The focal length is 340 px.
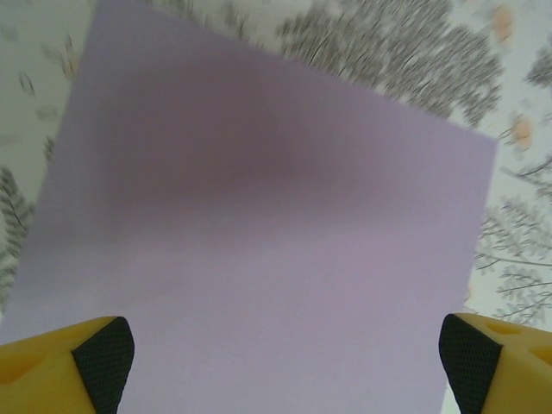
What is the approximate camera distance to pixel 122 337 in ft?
0.29

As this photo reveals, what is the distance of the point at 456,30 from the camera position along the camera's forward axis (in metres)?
0.17

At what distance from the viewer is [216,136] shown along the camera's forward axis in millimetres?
138

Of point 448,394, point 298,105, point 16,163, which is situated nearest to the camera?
point 16,163

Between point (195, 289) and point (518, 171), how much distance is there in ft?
0.58

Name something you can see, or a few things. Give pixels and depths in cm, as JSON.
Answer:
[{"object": "lilac sheet", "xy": [259, 224], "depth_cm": 14.3}]

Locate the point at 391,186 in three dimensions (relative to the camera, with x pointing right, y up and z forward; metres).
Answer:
(0.053, 0.010, 0.159)

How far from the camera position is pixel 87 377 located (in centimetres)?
7.5

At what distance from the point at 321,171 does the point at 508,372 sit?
0.10m

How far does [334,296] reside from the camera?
0.15m

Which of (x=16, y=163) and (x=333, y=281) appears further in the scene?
(x=333, y=281)

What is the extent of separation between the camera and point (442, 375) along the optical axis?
0.546 feet

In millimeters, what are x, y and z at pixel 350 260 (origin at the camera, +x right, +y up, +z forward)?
(33, -24, 154)

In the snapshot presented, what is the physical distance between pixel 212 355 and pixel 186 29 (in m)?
0.13

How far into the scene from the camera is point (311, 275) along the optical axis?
14.9 centimetres

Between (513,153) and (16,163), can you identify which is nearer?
(16,163)

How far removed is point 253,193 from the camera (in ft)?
0.47

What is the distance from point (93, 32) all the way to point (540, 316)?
255 millimetres
